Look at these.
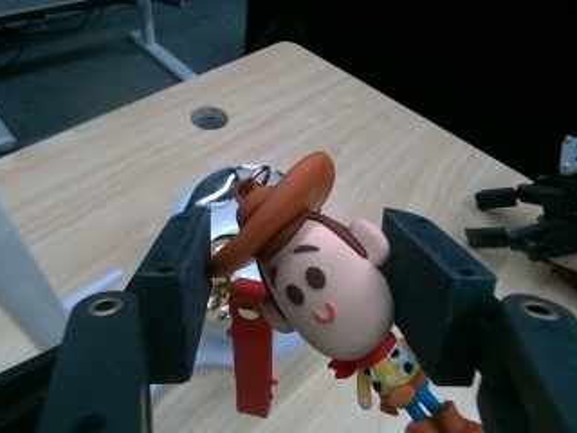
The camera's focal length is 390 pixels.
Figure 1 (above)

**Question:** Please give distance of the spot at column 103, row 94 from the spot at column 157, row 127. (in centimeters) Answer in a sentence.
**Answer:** The Euclidean distance from the spot at column 103, row 94 to the spot at column 157, row 127 measures 120.8 cm.

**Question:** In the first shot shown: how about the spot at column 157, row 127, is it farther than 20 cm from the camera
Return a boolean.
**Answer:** true

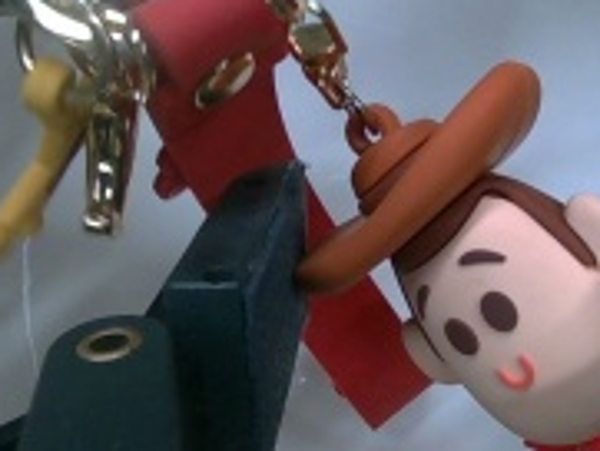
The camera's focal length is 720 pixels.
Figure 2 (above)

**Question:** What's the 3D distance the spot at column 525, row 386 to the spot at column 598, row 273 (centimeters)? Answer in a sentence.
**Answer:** As the crow flies, the spot at column 525, row 386 to the spot at column 598, row 273 is 1.6 cm.

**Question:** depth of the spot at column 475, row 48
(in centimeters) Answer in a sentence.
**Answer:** The spot at column 475, row 48 lies at roughly 14.2 cm from the camera.

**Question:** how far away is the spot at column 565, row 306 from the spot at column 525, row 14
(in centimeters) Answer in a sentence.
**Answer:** The vector from the spot at column 525, row 14 to the spot at column 565, row 306 has a length of 7.2 cm.

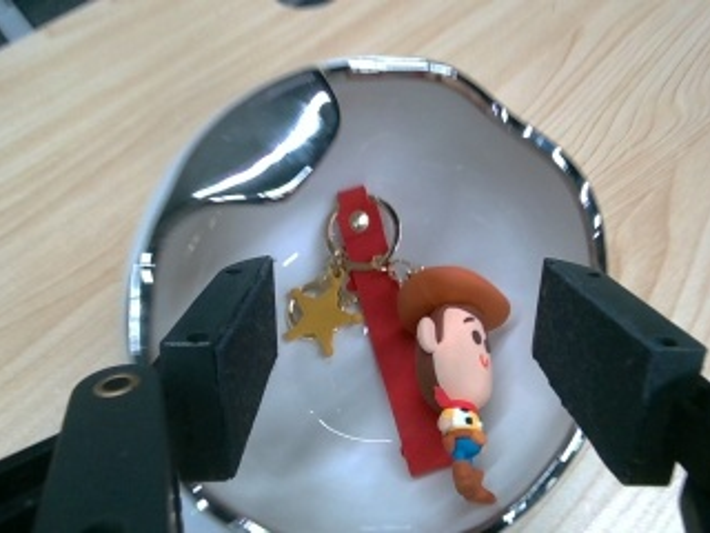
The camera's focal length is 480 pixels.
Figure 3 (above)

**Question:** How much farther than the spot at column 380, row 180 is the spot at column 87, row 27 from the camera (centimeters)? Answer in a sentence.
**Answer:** The camera's distance to the spot at column 87, row 27 is greater than its distance to the spot at column 380, row 180 by 11.6 cm.

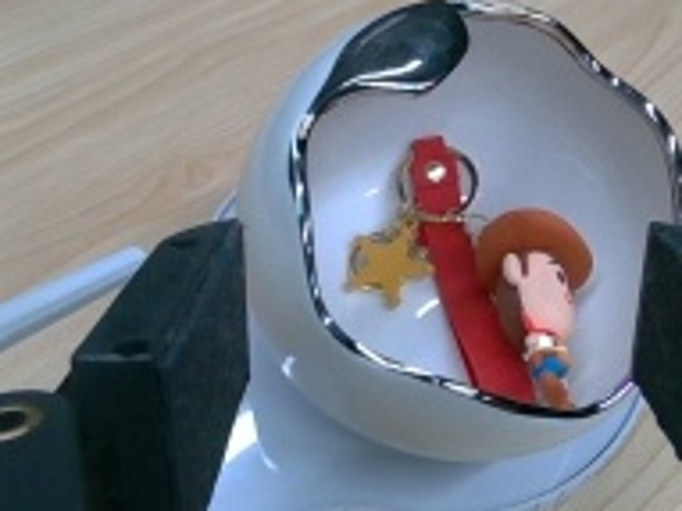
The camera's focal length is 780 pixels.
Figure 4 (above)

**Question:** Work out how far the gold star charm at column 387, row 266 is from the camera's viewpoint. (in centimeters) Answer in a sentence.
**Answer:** The range from the camera to the gold star charm at column 387, row 266 is 27.1 cm.

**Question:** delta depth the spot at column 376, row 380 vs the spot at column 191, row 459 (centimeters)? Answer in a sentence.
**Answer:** The difference in camera distance, the spot at column 376, row 380 minus the spot at column 191, row 459, is 10.5 cm.

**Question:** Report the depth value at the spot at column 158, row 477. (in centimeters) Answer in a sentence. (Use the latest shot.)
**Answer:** The spot at column 158, row 477 has a depth from the camera of 7.4 cm.

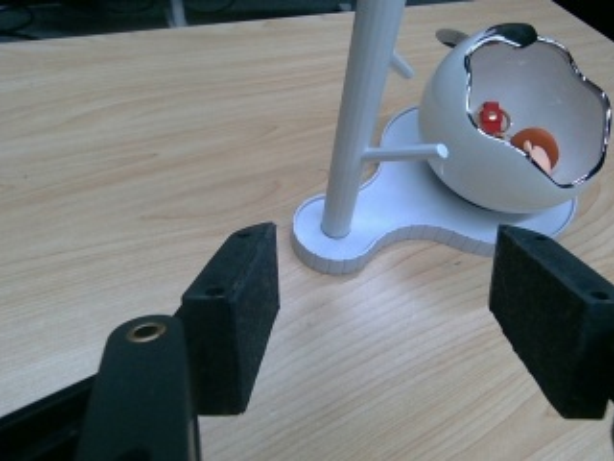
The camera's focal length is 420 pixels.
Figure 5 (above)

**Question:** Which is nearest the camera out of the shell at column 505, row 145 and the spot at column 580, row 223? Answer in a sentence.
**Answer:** From the camera's viewpoint, the closer of the shell at column 505, row 145 and the spot at column 580, row 223 is the shell at column 505, row 145.

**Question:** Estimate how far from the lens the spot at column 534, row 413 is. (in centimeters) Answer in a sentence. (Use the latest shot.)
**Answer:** The spot at column 534, row 413 sits 22.9 cm from the camera.

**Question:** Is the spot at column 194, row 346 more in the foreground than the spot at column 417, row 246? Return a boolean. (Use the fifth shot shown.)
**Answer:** true

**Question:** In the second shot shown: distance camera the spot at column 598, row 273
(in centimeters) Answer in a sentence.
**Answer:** The camera depth at the spot at column 598, row 273 is 8.1 cm.

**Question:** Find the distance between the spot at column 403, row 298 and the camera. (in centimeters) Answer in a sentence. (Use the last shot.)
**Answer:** The camera is separated from the spot at column 403, row 298 by 26.8 cm.

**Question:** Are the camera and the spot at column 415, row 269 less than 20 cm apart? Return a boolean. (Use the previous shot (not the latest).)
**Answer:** false

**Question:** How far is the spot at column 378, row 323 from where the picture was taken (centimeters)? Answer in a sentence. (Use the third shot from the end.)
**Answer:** Relative to the camera, the spot at column 378, row 323 sits at a depth of 17.9 cm.

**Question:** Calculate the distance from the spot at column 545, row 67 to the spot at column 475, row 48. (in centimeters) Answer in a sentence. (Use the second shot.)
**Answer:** Taking depth into account, the spot at column 545, row 67 and the spot at column 475, row 48 are 1.6 cm apart.

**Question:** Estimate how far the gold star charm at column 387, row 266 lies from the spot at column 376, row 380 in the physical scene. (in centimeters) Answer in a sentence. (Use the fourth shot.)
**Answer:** The 3D distance between the spot at column 376, row 380 and the gold star charm at column 387, row 266 comes to 9.1 cm.

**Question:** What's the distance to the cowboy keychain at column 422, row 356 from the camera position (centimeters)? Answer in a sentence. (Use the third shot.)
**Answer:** The cowboy keychain at column 422, row 356 has a depth from the camera of 15.1 cm.

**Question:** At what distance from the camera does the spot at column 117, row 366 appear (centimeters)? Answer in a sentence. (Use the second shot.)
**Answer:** The estimated depth of the spot at column 117, row 366 from the camera is 6.5 cm.

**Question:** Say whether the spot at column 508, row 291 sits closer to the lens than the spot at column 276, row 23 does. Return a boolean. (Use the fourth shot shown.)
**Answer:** true

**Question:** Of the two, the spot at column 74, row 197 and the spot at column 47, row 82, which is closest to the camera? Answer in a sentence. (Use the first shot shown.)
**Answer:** Between the spot at column 47, row 82 and the spot at column 74, row 197, the nearer to the camera turns out to be the spot at column 74, row 197.

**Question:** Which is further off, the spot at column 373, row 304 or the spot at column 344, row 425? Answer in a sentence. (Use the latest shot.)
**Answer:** Of the spot at column 373, row 304 and the spot at column 344, row 425, the one farther from the camera is the spot at column 373, row 304.

